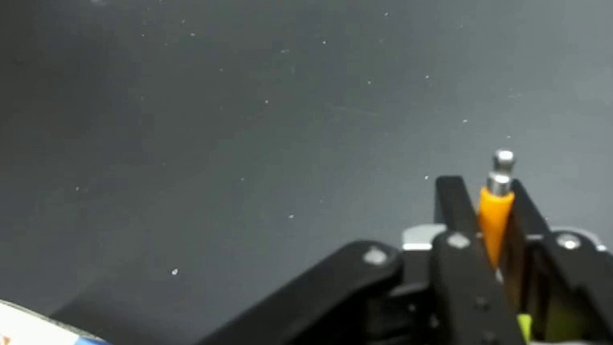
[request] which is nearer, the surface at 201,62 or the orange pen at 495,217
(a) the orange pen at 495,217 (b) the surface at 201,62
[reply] a
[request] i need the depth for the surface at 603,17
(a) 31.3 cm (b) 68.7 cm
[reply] a
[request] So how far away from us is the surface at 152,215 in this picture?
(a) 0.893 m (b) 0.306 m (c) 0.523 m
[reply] b
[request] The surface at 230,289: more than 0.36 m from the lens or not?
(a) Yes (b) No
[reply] b
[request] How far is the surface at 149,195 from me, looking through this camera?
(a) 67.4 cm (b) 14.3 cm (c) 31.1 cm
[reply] c
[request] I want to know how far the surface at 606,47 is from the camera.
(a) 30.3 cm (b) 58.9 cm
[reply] a
